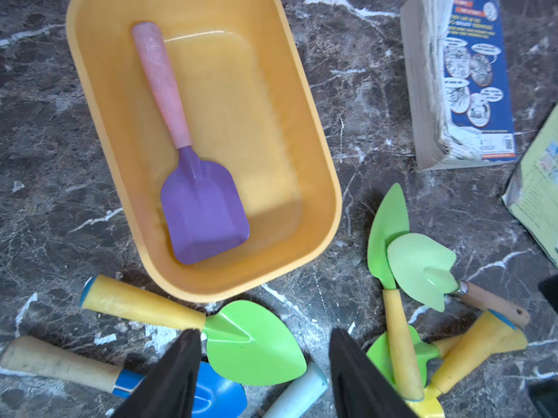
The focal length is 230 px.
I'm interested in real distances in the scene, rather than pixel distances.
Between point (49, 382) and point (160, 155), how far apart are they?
212 millimetres

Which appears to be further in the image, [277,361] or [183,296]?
[277,361]

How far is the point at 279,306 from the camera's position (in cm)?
25.1

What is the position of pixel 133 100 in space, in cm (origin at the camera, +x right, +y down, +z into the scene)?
(-13.9, -9.8, 21.6)

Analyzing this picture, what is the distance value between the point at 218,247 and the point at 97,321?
0.414ft

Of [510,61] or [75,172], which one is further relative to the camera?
[510,61]

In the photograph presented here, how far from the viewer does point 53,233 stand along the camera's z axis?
0.651ft

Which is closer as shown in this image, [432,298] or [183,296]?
[183,296]

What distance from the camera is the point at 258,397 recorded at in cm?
24.3

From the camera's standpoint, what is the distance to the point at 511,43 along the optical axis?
35.9cm

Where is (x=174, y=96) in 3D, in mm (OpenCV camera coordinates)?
(-96, -96, 208)

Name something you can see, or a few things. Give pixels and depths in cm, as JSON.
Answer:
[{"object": "shallow yellow-orange plastic storage box", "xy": [245, 108], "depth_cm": 24.5}, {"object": "yellow handle", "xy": [143, 304], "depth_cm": 19.1}, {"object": "pink handle", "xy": [164, 88], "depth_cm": 20.4}]

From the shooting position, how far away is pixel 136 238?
0.521 feet

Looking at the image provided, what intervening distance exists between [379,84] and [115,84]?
11.38 inches

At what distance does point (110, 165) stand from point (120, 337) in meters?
0.154

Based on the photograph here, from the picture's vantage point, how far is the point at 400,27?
306mm

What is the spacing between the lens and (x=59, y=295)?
0.198m

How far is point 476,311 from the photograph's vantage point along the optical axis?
1.056 feet
